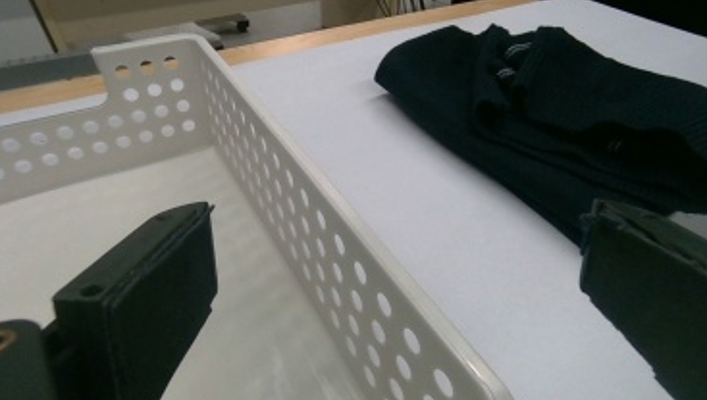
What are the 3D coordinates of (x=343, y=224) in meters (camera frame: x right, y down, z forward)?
(-0.003, 0.008, 0.147)

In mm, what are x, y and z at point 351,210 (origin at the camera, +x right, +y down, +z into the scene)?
(-1, 4, 149)

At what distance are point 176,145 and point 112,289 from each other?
262mm

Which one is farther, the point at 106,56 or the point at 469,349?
the point at 106,56

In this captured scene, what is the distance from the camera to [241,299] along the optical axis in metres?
0.22

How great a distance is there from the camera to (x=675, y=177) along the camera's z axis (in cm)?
25.6

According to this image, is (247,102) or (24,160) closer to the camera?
(247,102)

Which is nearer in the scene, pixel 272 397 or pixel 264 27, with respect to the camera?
pixel 272 397

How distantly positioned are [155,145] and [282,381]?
19.6cm

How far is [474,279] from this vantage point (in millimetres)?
232

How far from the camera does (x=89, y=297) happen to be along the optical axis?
0.207 ft

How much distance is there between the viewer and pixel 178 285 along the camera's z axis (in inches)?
3.09

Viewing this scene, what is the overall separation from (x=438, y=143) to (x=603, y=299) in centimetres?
25.3

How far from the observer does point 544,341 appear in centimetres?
20.5

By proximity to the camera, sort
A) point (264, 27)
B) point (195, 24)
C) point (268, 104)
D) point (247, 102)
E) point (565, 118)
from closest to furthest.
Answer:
point (247, 102) → point (565, 118) → point (268, 104) → point (195, 24) → point (264, 27)

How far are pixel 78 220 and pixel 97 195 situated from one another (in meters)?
0.02

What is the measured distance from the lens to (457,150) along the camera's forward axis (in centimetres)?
30.7

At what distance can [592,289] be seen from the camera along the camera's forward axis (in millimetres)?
89

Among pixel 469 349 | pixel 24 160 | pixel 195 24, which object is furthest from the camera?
pixel 195 24

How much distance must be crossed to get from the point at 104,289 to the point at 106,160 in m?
0.26

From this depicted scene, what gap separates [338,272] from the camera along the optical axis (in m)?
0.17

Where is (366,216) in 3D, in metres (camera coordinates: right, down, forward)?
(0.009, 0.010, 0.268)

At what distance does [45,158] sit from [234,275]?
6.27 inches
